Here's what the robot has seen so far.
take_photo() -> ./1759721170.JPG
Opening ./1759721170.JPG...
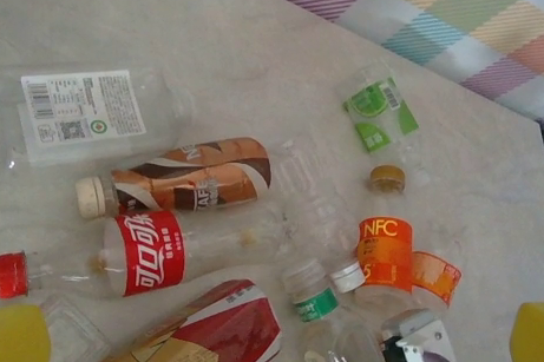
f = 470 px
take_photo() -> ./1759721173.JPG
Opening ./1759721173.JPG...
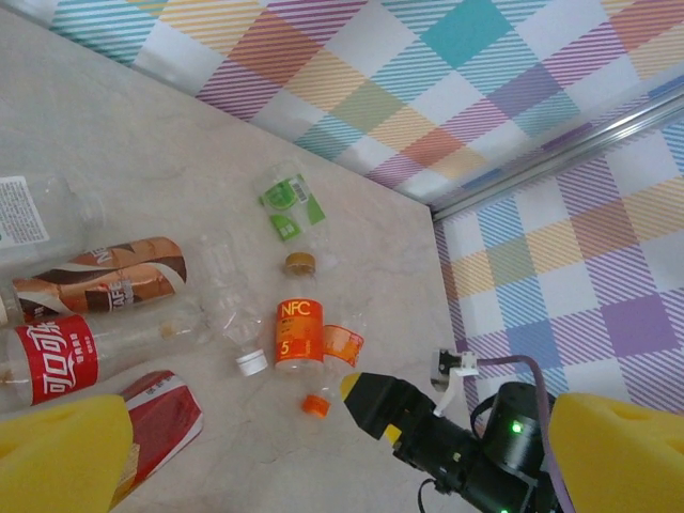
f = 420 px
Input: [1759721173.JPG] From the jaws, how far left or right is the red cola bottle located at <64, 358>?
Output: Roughly 8.2in left.
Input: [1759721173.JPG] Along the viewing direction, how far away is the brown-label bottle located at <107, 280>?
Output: The depth is 14.4in.
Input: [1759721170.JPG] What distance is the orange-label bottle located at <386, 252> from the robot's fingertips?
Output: It's 15.9in.
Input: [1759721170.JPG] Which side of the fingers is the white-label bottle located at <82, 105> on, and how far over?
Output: I'd say 6.1in left.
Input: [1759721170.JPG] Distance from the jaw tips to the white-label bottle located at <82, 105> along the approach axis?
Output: Around 11.0in forward.
